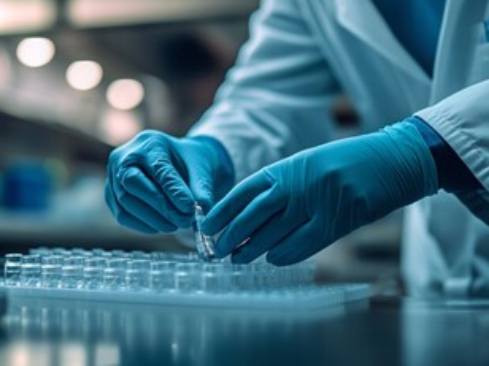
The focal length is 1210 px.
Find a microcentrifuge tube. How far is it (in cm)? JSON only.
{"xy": [200, 236], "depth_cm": 95.4}
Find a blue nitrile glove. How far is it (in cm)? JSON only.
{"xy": [323, 195], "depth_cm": 96.0}
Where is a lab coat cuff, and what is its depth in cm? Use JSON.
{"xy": [473, 163], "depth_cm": 95.0}
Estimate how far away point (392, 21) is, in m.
1.180
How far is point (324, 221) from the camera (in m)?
0.967
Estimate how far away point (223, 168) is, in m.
1.220
